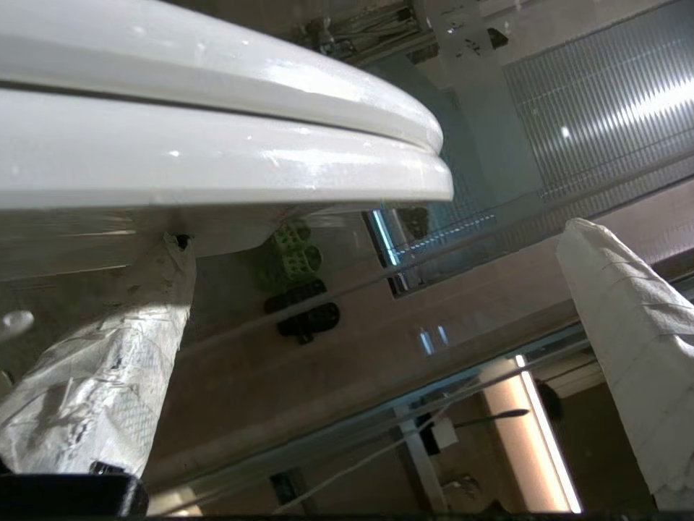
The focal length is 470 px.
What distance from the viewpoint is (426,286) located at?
1485 mm

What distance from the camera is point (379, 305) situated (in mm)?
1513

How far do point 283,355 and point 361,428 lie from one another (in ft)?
1.527

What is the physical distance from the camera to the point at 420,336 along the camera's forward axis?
1.484m

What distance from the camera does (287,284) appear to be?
1.507m

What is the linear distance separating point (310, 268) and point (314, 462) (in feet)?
1.943

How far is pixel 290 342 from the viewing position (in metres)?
1.511

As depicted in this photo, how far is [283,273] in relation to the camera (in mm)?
1509

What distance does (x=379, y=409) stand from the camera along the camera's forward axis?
1.116 meters

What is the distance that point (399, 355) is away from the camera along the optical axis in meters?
1.477

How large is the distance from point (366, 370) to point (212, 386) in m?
0.499

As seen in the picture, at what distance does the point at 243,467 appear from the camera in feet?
3.672

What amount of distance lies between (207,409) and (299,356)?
13.45 inches

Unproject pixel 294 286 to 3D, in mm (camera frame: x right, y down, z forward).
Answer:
(-168, 83, 1506)

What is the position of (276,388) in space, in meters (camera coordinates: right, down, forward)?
(-0.227, 0.413, 1.503)

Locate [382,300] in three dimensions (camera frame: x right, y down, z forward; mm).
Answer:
(114, 129, 1511)
